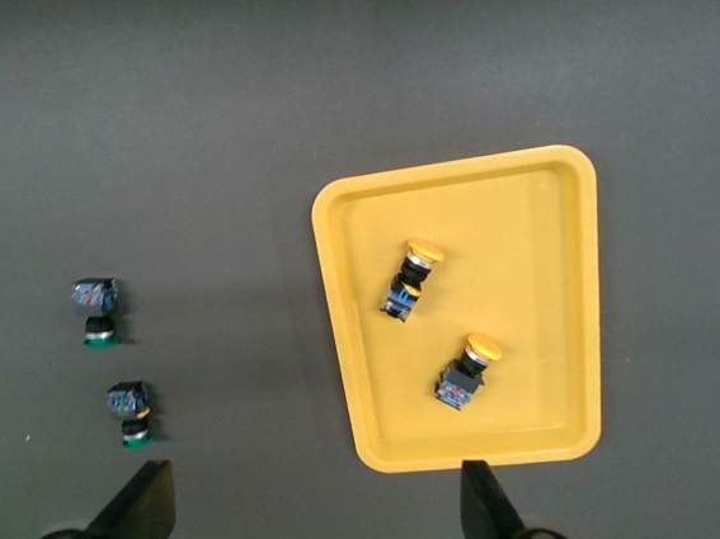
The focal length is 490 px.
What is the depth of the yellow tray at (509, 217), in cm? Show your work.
Actual size ≈ 26.3 cm
Edges: (332, 322), (597, 299)
Apparent size = √((597 - 332)² + (322 - 299)²) = 266 px
Depth = focal length × actual size / apparent size = 490 × 26.3 / 266 = 48.4 cm
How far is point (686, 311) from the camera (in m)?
0.490
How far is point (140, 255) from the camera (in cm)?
54.0
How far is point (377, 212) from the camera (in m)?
0.493
